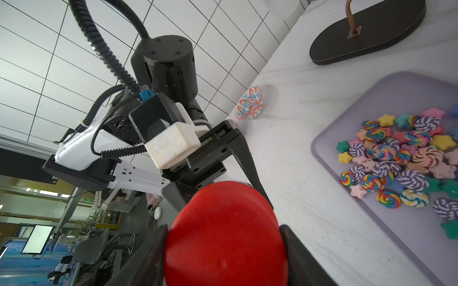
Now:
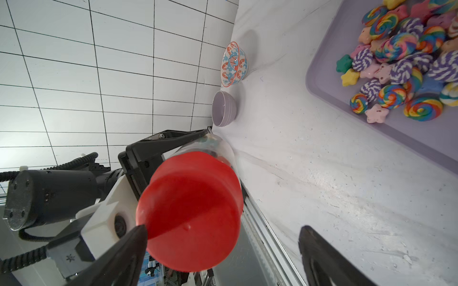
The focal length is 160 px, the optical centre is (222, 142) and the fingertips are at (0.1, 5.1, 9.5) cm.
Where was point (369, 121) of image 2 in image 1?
[352, 194]
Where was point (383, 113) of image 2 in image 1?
[363, 192]
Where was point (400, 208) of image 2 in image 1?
[359, 267]
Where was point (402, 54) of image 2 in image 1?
[384, 158]
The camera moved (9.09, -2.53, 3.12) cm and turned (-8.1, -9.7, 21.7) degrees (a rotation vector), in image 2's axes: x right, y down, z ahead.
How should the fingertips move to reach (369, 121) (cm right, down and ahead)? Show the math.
Match in image 1: (352, 194)
Lens distortion: small
Without the rotation = (352, 194) rotated by (8.1, 9.7, -21.7) degrees = (410, 112)
Shift in x = 410 - 369 = 41 px
Pixels from centre = 410 - 222 = 188 px
Depth = (focal length * move right - pixels from centre * move ahead) / shift = (160 * 9.09 - 188 * 3.12) / 41 = (1454.4 - 586.56) / 41 = 867.84 / 41 = 21.2 cm
Right of the camera: about 19.6 cm
Down from the camera: about -2.6 cm
Offset = (right, down, depth) - fingertips = (19.6, -2.6, 21.2) - (0.1, 5.1, 9.5) = (19.5, -7.7, 11.7) cm
Between the fingers? no
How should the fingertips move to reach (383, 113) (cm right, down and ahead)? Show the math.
Match in image 1: (363, 192)
Lens distortion: small
Without the rotation = (363, 192) rotated by (8.1, 9.7, -21.7) degrees = (424, 105)
Shift in x = 424 - 383 = 41 px
Pixels from centre = 424 - 222 = 202 px
Depth = (focal length * move right - pixels from centre * move ahead) / shift = (160 * 9.09 - 202 * 3.12) / 41 = (1454.4 - 630.24) / 41 = 824.16 / 41 = 20.1 cm
Right of the camera: about 20.3 cm
Down from the camera: about -3.4 cm
Offset = (right, down, depth) - fingertips = (20.3, -3.4, 20.1) - (0.1, 5.1, 9.5) = (20.2, -8.5, 10.6) cm
Between the fingers? no
